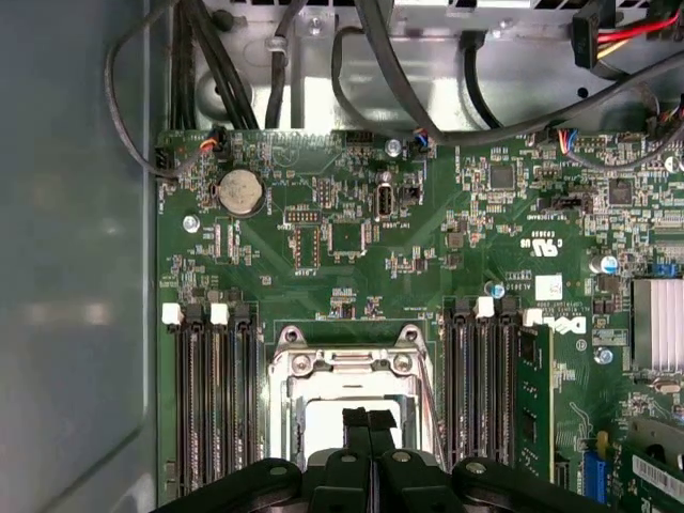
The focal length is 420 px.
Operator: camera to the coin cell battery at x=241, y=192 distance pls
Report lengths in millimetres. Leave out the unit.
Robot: 191
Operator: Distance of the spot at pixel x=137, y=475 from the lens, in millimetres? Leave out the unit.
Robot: 179
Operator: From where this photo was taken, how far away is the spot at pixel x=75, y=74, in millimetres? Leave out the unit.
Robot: 140
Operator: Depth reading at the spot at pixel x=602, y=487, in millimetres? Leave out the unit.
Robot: 190
